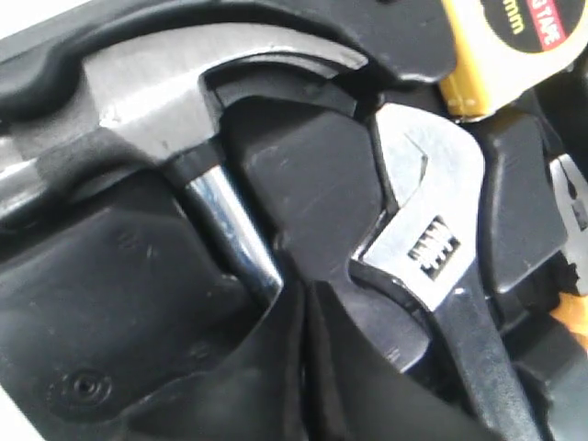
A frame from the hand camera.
**What's the length of the vector from the spot at pixel (x=266, y=277) to the slotted hammer seen at (x=155, y=82) in centimetres? Number only.**
5.3

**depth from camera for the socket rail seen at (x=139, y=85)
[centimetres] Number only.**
Can't see any socket rail.

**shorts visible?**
No.

**Estimate the camera's range to the spot at pixel (x=565, y=328). [centimetres] Number only.**
16.6

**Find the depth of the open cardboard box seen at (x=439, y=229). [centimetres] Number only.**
Not visible.

